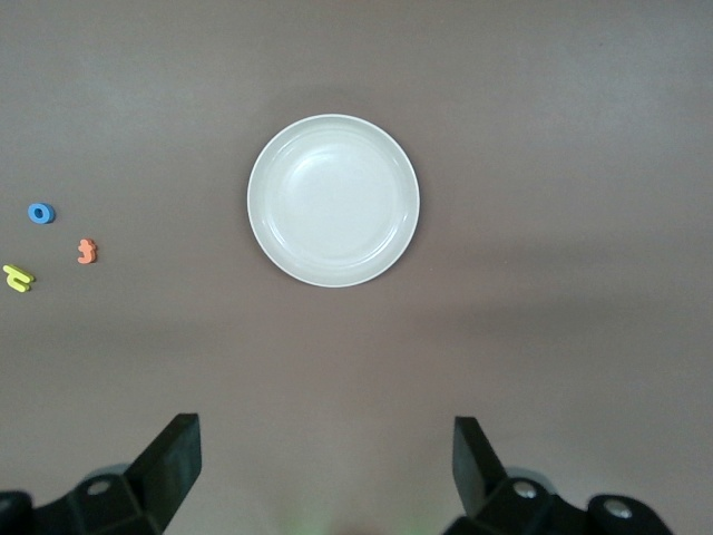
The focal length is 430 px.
in gripper frame, up/down to the beige plate seen at column 333, row 201?
[A] down 10 cm
[B] up 10 cm
=> [B] up 10 cm
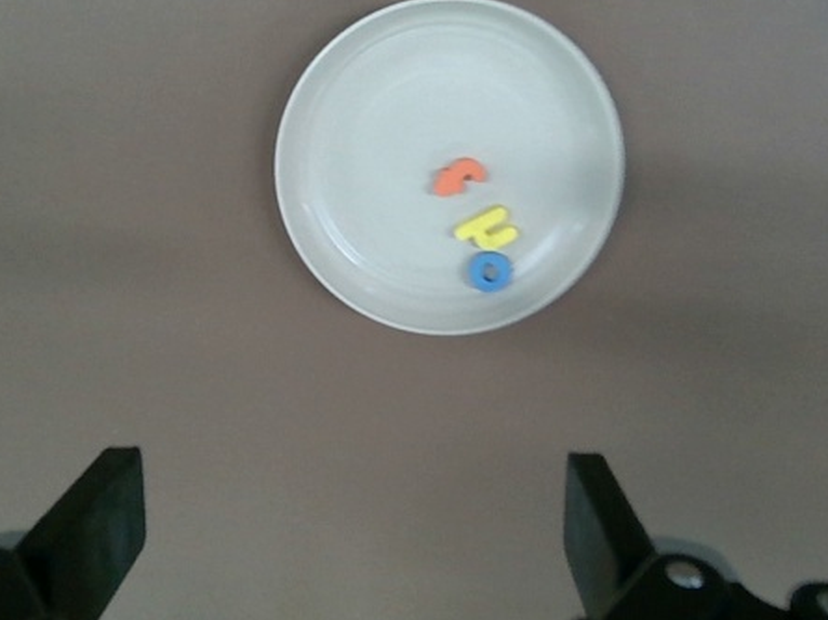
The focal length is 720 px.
in gripper frame, up/down to the plate seen at column 365, row 127?
[A] down 7 cm
[B] up 7 cm
=> [B] up 7 cm
